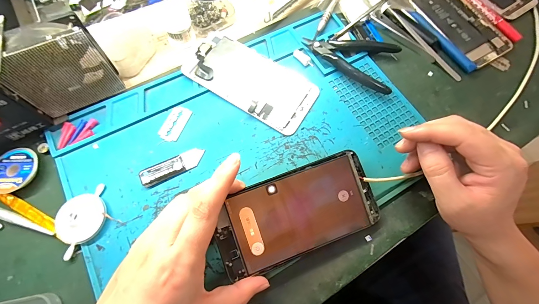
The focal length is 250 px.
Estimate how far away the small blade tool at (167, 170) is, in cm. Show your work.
Opposite edges: (140, 180), (204, 152)
True size across the line of sight: about 7.3 cm
Apparent size = sqrt((204 - 140)^2 + (180 - 152)^2) = 70 px
Depth = focal length * true size / apparent size = 250 * 7.3 / 70 = 26.1 cm
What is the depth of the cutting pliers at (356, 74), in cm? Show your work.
Opposite edges: (303, 38), (391, 92)
True size across the line of sight: about 13.0 cm
Apparent size = sqrt((391 - 303)^2 + (92 - 38)^2) = 103 px
Depth = focal length * true size / apparent size = 250 * 13.0 / 103 = 31.6 cm
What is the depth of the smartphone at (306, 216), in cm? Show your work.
Opposite edges: (217, 246), (368, 185)
True size across the line of sight: about 15.3 cm
Apparent size = sqrt((368 - 217)^2 + (246 - 185)^2) = 163 px
Depth = focal length * true size / apparent size = 250 * 15.3 / 163 = 23.5 cm
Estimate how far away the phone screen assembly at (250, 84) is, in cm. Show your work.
Opposite edges: (197, 46), (308, 112)
True size across the line of sight: about 15.4 cm
Apparent size = sqrt((308 - 197)^2 + (112 - 46)^2) = 129 px
Depth = focal length * true size / apparent size = 250 * 15.4 / 129 = 29.8 cm
